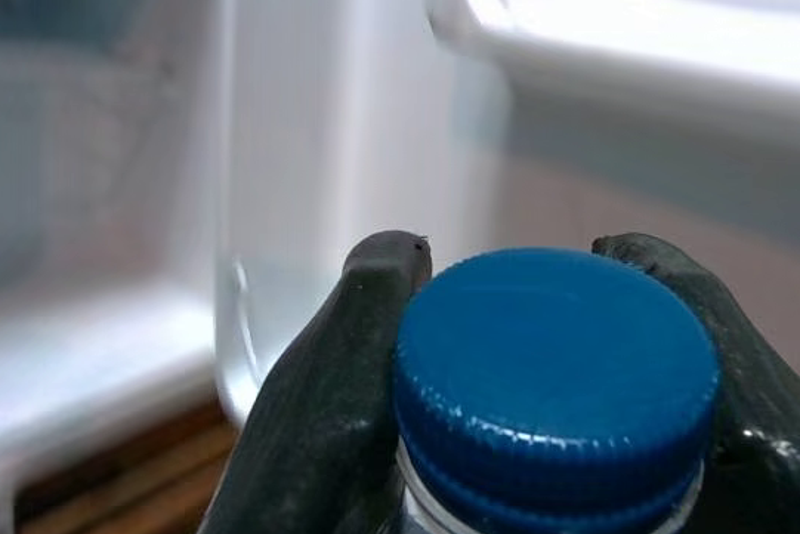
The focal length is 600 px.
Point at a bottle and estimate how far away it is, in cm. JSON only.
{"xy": [555, 376], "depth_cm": 5.7}
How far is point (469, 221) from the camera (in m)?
0.316
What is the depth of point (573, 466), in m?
0.051
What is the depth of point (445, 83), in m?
0.311
